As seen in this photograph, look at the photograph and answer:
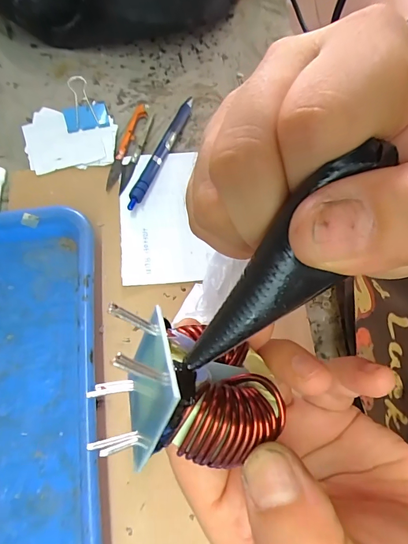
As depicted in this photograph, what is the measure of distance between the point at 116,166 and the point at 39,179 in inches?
2.84

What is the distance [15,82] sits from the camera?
1.235 feet

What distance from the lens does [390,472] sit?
131 millimetres

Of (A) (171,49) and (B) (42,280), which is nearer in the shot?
(B) (42,280)

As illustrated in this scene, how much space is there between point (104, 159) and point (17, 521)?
0.975ft

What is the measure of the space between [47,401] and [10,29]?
38.4cm

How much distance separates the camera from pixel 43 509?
25.5cm

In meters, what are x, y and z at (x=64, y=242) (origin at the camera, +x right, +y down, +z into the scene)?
(-0.121, -0.025, 0.314)

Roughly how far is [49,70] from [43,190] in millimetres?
147

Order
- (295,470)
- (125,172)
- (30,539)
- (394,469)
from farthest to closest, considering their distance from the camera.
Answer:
(125,172) > (30,539) > (394,469) > (295,470)

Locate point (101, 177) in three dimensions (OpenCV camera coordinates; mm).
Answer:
(-96, -88, 337)

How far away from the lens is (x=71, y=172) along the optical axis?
1.113ft

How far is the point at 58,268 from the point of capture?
308 millimetres

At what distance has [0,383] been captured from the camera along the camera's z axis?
0.283m

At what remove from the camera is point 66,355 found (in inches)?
11.41

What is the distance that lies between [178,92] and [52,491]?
1.244ft

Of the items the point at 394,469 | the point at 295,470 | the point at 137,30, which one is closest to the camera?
the point at 295,470

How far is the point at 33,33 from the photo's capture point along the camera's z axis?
38.2 cm

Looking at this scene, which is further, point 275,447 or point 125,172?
point 125,172

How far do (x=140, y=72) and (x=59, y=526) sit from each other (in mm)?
414

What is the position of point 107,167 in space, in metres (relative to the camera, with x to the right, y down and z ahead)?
(-0.091, -0.098, 0.341)

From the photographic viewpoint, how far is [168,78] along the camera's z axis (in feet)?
1.273

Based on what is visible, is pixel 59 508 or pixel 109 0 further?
pixel 109 0
